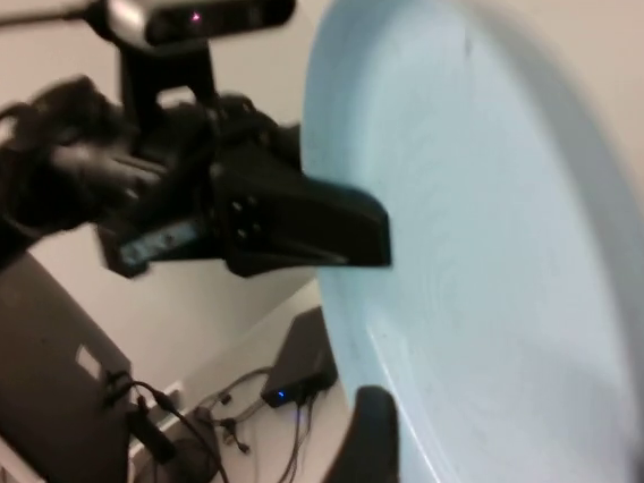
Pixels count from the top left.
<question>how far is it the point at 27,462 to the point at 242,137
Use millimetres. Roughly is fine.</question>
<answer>Approx. 567 mm.</answer>
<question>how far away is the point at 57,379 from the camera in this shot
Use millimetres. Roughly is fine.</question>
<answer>Approx. 901 mm.</answer>
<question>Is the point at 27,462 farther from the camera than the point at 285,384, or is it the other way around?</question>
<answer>The point at 285,384.</answer>
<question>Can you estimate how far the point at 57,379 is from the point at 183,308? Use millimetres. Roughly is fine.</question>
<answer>Approx. 555 mm.</answer>
